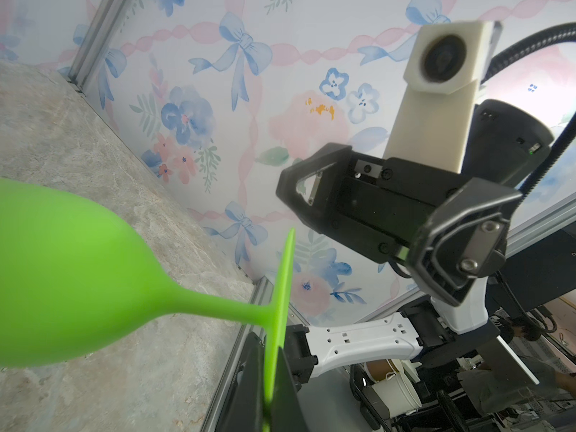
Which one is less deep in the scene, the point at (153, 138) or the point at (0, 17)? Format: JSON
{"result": "point at (0, 17)"}
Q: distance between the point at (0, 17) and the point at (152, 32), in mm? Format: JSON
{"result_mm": 272}
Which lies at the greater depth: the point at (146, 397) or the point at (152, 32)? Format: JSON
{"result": "point at (152, 32)"}
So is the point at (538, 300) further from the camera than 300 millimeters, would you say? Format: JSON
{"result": true}
